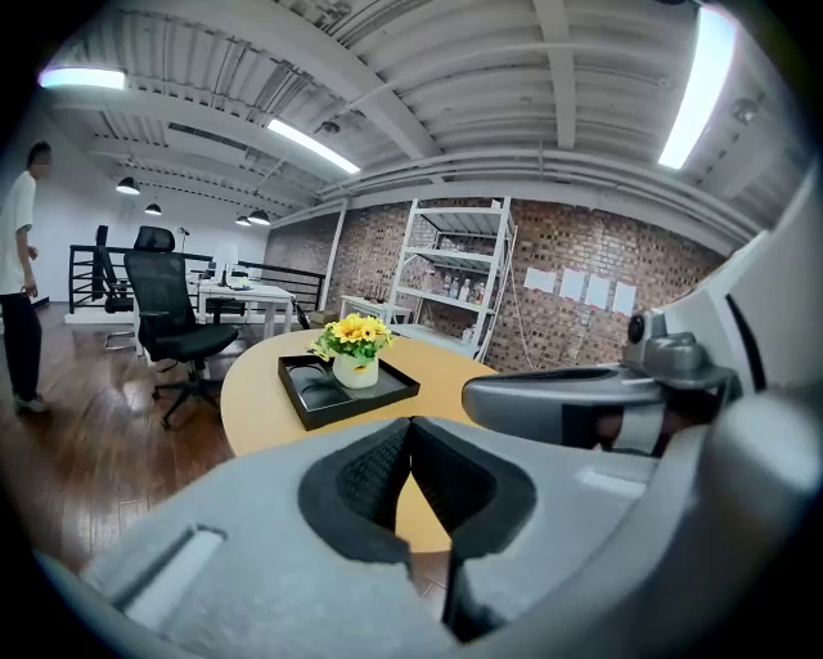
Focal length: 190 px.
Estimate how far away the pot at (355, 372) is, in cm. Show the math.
True span ≈ 12.0 cm
Opposite edges: (332, 371), (378, 373)
Span in pixels = √((378 − 332)² + (373 − 371)²) = 46 px
Depth = focal length × true span ÷ span in pixels = 190 × 12.0 ÷ 46 = 49.6 cm
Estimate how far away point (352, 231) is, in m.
3.41
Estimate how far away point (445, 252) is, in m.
1.71
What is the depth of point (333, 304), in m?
3.71
